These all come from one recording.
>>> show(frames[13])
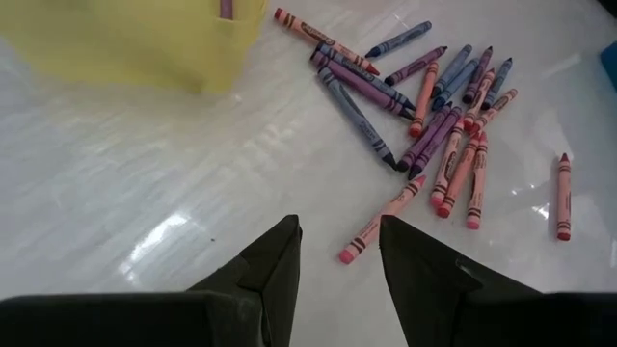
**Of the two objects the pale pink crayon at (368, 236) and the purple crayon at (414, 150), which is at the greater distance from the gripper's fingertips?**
purple crayon

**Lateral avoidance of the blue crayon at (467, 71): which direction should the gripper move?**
left

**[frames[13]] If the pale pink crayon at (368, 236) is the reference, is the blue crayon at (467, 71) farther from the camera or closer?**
farther

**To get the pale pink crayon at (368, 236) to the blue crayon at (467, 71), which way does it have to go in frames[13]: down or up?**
up

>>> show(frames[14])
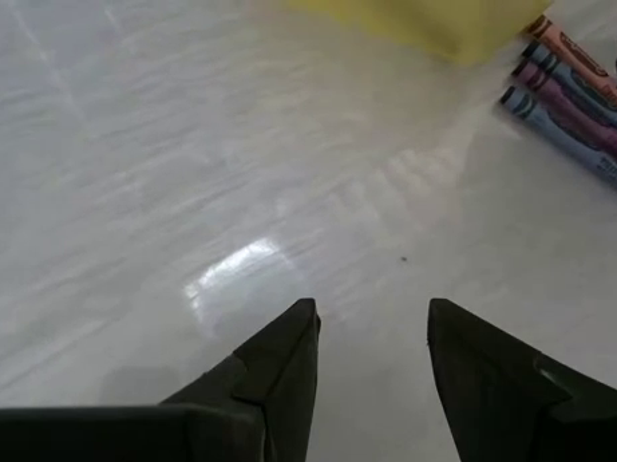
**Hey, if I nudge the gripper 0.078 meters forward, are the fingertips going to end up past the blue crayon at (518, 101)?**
No

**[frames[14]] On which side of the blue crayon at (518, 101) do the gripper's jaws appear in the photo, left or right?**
left

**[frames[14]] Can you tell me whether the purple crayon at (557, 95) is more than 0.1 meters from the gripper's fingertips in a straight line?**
Yes

